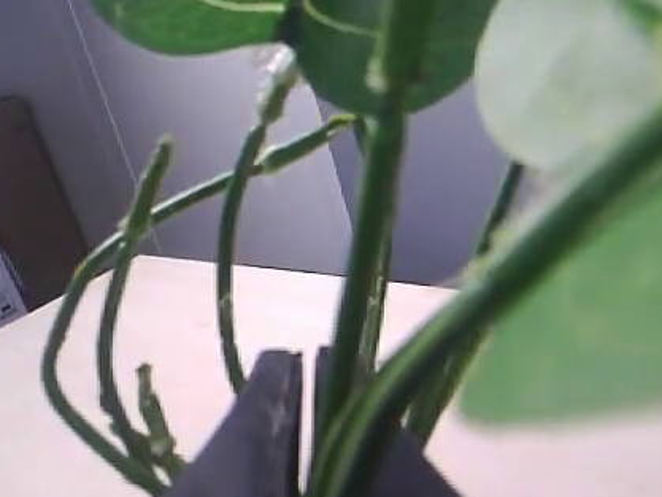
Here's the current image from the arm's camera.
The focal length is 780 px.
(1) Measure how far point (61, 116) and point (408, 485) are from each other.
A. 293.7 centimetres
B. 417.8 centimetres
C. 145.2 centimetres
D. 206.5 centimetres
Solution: D
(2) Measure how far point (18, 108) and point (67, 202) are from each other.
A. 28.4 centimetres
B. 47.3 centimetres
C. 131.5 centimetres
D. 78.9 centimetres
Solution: A
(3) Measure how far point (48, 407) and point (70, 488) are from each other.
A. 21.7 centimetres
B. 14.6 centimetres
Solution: B
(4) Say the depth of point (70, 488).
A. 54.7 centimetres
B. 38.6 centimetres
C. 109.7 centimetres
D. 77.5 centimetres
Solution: A
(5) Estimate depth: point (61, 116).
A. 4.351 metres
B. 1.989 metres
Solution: B
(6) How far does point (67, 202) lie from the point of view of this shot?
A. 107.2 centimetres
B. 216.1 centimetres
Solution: B
